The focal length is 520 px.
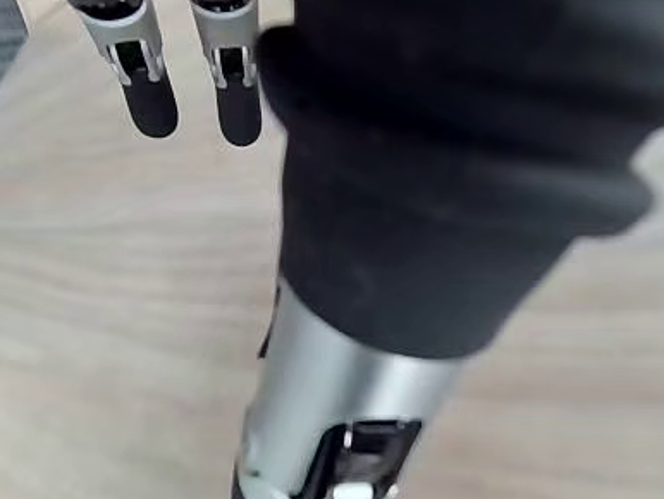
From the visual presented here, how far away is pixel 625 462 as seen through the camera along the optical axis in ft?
0.504

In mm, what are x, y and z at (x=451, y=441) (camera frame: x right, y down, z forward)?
(40, 63, 178)

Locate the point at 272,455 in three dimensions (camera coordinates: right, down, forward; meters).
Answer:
(-0.008, 0.028, 0.072)

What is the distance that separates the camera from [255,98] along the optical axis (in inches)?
6.49

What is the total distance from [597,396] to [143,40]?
17.2 cm

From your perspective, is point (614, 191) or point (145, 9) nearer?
point (614, 191)

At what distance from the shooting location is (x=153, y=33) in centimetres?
16.2

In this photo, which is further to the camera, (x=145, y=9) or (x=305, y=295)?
(x=145, y=9)

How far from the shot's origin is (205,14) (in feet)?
0.465

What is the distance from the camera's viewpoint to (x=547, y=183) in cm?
5.0

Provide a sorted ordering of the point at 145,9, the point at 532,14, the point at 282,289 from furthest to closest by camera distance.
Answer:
the point at 145,9 > the point at 282,289 > the point at 532,14

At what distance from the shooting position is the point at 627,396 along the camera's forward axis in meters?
0.155

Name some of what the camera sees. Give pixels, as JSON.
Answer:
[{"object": "open door", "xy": [78, 289]}]

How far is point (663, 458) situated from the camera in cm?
14.9

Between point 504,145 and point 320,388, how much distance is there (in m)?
0.034

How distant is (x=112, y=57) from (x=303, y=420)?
0.491ft

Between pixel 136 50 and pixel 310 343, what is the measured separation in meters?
0.135

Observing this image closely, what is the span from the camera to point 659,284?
15.4cm
